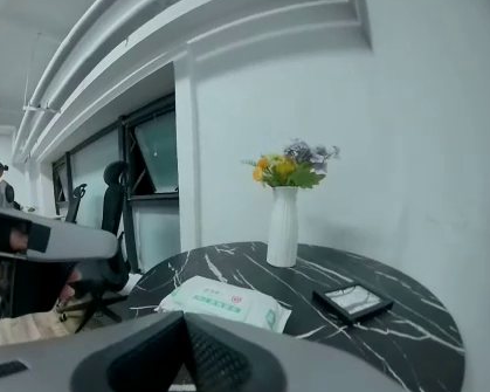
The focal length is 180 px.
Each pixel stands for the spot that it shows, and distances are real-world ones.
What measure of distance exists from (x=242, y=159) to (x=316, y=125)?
1.221 feet

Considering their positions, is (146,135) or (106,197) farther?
(146,135)

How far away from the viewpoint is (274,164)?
0.548 metres

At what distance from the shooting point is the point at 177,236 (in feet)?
4.618

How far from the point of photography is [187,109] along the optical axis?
37.09 inches

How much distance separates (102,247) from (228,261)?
48.9 centimetres

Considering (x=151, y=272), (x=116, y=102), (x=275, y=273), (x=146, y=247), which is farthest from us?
(x=146, y=247)

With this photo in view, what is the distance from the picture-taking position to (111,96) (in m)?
1.150

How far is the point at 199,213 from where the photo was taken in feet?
3.191

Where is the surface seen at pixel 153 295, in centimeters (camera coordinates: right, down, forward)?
(-19.0, 21.7, 30.6)

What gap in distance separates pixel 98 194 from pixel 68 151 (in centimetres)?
120.1

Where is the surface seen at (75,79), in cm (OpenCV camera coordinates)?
(-129.2, -109.0, 93.5)

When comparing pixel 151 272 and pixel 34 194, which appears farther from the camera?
pixel 34 194

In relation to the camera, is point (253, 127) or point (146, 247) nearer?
point (253, 127)

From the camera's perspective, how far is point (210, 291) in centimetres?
26.8

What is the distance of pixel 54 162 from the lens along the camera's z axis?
85.37 inches

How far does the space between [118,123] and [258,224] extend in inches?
66.01

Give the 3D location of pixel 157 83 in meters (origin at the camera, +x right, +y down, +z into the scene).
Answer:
(-0.585, -0.873, 1.128)

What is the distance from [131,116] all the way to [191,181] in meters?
1.134

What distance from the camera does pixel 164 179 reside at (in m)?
1.509

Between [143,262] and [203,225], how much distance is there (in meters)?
1.122

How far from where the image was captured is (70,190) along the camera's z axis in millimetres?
1989

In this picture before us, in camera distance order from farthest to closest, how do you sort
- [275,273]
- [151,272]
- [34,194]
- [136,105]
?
[34,194], [136,105], [275,273], [151,272]
